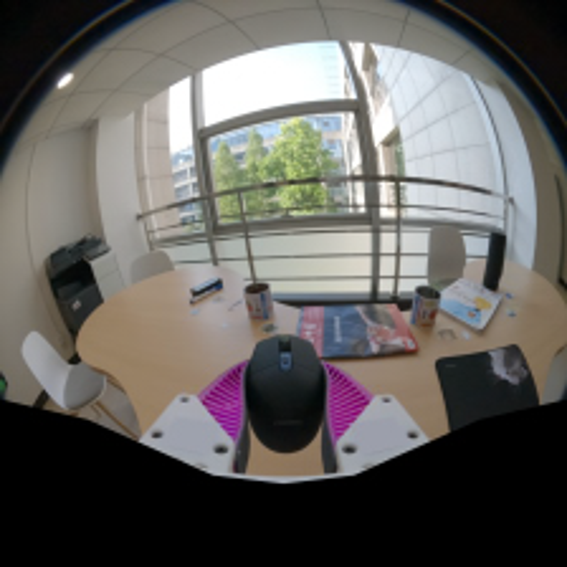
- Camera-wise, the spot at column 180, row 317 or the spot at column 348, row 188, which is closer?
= spot at column 180, row 317
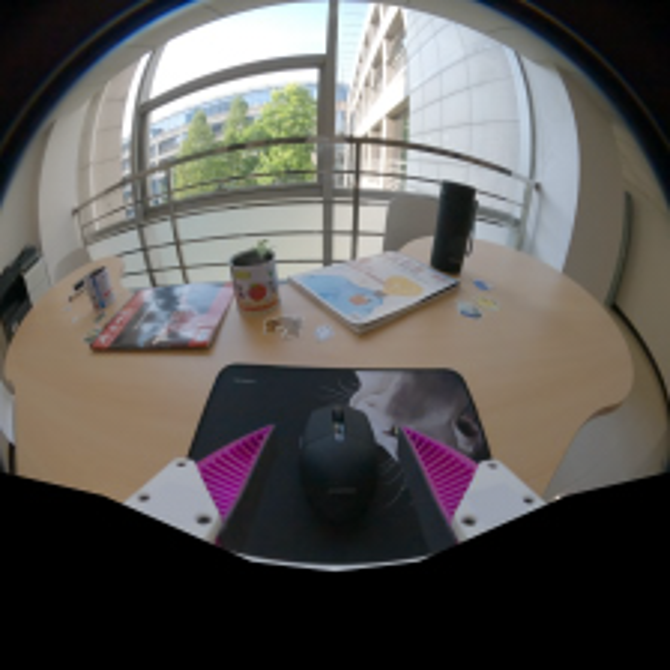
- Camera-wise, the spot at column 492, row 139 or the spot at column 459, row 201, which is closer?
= spot at column 459, row 201
